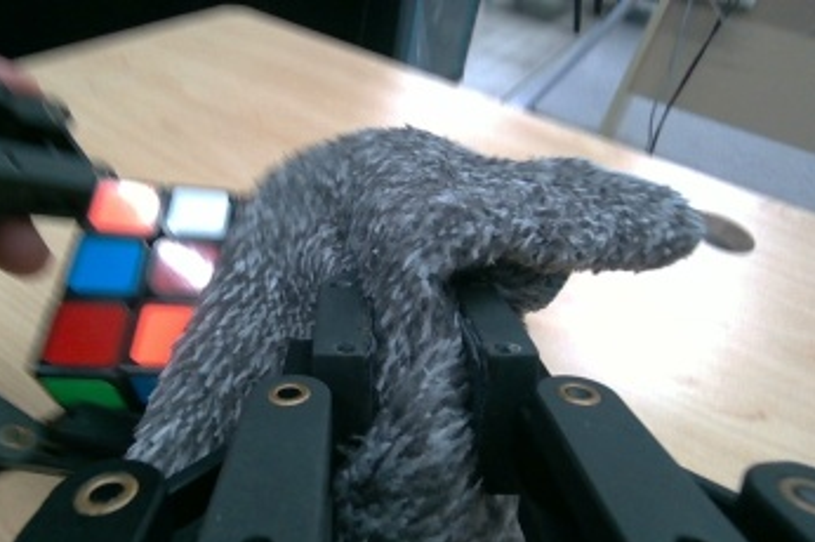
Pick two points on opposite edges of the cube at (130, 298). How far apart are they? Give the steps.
Physical size: about 5.7 cm
Endpoints: (94, 401), (169, 187)
Apparent size = sqrt((169 - 94)^2 + (401 - 187)^2) = 227 px
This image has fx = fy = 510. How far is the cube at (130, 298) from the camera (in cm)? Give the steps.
Distance from the camera = focal length * physical size / apparent size = 510 * 5.7 / 227 = 12.8 cm
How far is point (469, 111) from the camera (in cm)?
46.5
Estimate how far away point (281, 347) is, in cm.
9.2
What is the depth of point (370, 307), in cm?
9.0
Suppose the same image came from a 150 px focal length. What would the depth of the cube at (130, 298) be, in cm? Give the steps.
Distance from the camera = focal length * physical size / apparent size = 150 * 5.7 / 227 = 3.8 cm
